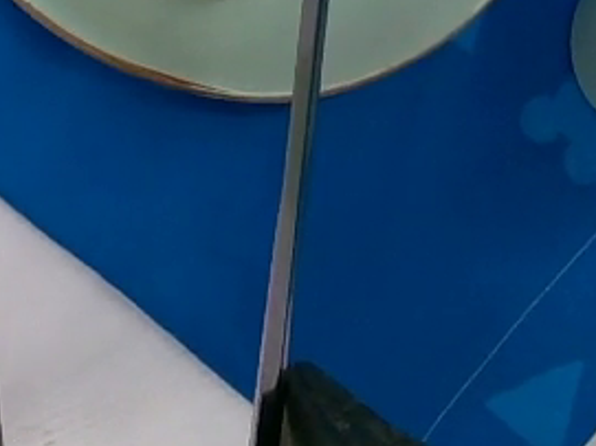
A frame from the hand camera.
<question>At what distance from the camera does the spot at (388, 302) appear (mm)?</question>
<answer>I'd say 280 mm.</answer>
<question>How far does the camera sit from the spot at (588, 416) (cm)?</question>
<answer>Its depth is about 31 cm.</answer>
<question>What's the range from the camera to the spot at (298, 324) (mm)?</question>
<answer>The depth is 271 mm.</answer>
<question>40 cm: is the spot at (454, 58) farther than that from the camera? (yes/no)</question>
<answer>no</answer>
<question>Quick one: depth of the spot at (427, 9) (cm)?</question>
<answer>26 cm, roughly.</answer>
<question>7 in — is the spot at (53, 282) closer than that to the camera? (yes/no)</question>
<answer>no</answer>
